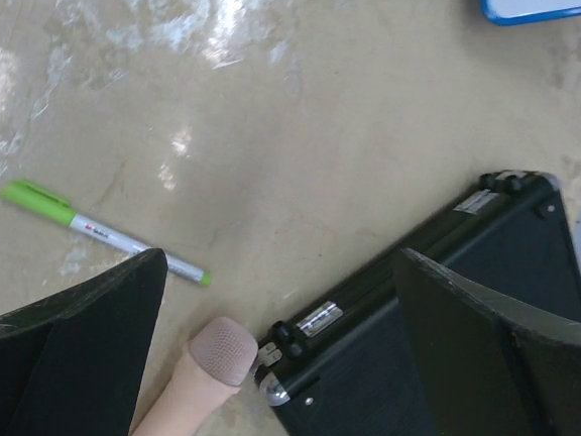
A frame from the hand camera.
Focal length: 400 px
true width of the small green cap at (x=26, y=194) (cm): 1.6
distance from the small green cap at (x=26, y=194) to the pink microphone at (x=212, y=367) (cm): 15.8
